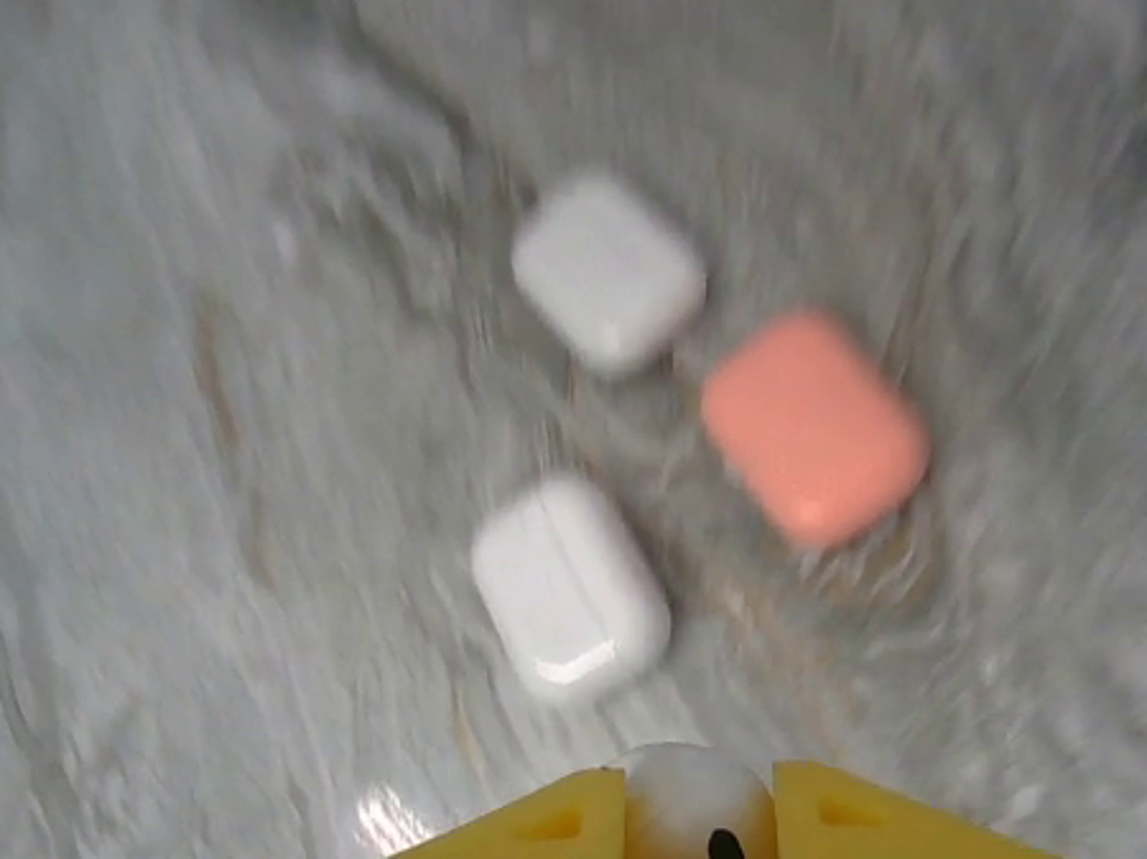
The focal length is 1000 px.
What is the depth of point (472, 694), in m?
0.283
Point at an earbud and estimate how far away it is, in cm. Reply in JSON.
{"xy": [699, 822], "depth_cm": 8.3}
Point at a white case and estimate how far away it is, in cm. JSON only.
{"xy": [574, 600], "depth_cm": 25.8}
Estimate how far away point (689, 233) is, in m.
0.304
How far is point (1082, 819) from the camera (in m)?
0.227
